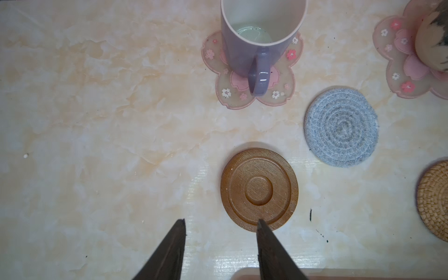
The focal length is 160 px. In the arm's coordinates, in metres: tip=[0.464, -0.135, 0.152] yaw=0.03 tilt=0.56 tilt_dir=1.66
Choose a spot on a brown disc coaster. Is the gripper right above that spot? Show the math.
Brown disc coaster: pixel (259, 189)
Going straight down, the gripper lands at: (222, 183)
Offset right in the picture ≈ 0.053 m
Offset up in the picture ≈ -0.009 m
Picture right, in the arm's axes = (cos(yaw), sin(yaw)) = (cos(0.03), sin(0.03)) = (1.000, 0.030)
Picture up, in the arm's axes = (-sin(yaw), cos(yaw)) = (-0.030, 1.000)
Move = offset right * picture right + offset up * picture up = 0.053 * (1.000, 0.030) + (-0.009) * (-0.030, 1.000) = (0.053, -0.007) m
Goal = tip + move = (0.464, -0.135) + (0.053, -0.007) = (0.517, -0.142) m
Distance to move = sqrt(0.053^2 + (-0.007)^2) = 0.053 m
Lined up (within 0.02 m)? 0.053 >= 0.02, so no
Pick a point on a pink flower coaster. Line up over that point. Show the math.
Pink flower coaster: pixel (232, 94)
Going straight down, the gripper lands at: (222, 183)
Offset right in the picture ≈ 0.017 m
Offset up in the picture ≈ 0.124 m
Picture right, in the arm's axes = (cos(yaw), sin(yaw)) = (cos(0.03), sin(0.03)) = (1.000, 0.030)
Picture up, in the arm's axes = (-sin(yaw), cos(yaw)) = (-0.030, 1.000)
Move = offset right * picture right + offset up * picture up = 0.017 * (1.000, 0.030) + 0.124 * (-0.030, 1.000) = (0.013, 0.125) m
Goal = tip + move = (0.464, -0.135) + (0.013, 0.125) = (0.477, -0.010) m
Distance to move = sqrt(0.013^2 + 0.125^2) = 0.126 m
Lined up before the move (within 0.02 m)? 0.126 >= 0.02, so no
